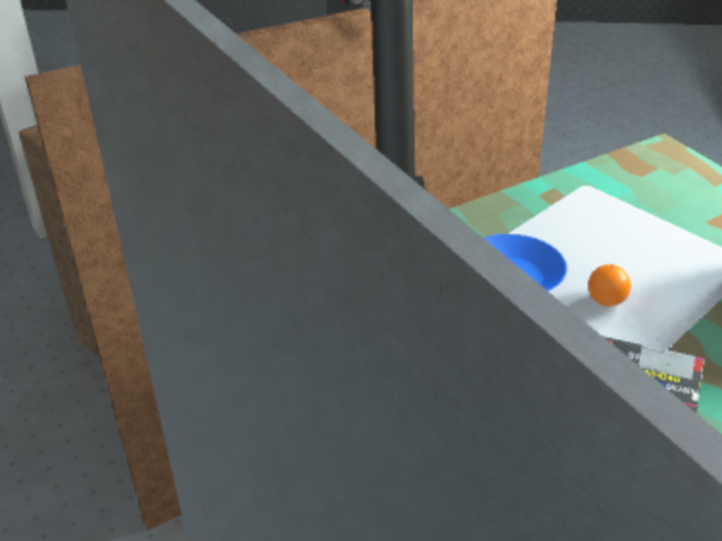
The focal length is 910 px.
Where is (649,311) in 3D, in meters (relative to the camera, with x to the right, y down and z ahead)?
(0.409, 0.059, 1.254)

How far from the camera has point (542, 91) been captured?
1.957 meters

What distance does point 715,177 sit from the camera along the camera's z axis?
1.541 m

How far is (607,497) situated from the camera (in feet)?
1.356

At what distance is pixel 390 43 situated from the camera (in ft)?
3.719

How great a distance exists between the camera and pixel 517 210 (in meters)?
1.471

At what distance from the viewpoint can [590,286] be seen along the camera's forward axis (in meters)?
1.251

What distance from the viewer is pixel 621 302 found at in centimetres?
124.3

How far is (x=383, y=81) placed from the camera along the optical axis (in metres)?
1.158

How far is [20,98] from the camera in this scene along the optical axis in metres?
2.675
